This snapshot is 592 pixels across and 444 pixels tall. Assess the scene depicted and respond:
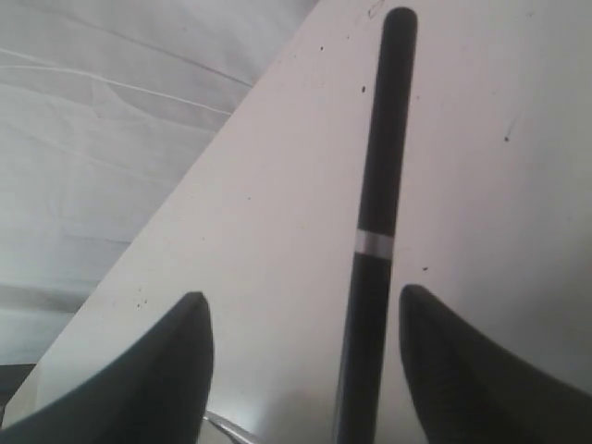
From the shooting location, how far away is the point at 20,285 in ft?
2.965

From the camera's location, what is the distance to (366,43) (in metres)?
0.190

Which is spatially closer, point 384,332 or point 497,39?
point 384,332

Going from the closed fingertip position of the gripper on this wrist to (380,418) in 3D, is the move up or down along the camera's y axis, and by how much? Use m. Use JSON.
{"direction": "down", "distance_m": 0.034}

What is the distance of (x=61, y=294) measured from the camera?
0.977 metres

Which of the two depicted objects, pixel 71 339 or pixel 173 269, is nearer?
pixel 173 269

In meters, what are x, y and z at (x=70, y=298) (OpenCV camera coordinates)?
(-0.493, 0.212, 1.011)

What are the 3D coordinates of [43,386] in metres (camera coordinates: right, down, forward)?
(-0.506, 0.370, 0.924)

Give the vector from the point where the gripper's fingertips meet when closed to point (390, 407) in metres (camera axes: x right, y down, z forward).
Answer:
(0.028, 0.029, 0.020)

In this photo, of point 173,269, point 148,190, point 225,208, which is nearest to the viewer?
point 225,208

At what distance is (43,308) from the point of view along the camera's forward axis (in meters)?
1.059

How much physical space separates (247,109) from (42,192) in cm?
41.3

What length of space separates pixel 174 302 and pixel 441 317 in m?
0.272

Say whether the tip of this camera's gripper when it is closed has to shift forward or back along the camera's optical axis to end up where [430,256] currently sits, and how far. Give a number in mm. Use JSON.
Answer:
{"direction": "forward", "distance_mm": 20}

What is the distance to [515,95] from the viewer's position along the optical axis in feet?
0.413

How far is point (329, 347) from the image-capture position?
0.174 metres

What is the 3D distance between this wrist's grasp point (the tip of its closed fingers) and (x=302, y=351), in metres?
0.074

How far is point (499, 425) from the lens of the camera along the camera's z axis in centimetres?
6.1

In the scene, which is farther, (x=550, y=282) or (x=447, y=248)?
(x=447, y=248)

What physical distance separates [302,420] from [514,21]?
156 mm

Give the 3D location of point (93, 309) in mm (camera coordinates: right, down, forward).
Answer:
(-264, 141, 604)

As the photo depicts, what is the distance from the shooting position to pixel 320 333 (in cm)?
18.0

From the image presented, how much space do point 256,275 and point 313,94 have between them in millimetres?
95

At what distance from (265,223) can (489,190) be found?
13.2 centimetres

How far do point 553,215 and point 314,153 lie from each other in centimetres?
11.5

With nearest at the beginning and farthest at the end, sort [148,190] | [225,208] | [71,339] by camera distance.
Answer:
1. [225,208]
2. [148,190]
3. [71,339]

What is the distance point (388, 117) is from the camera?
0.352 feet
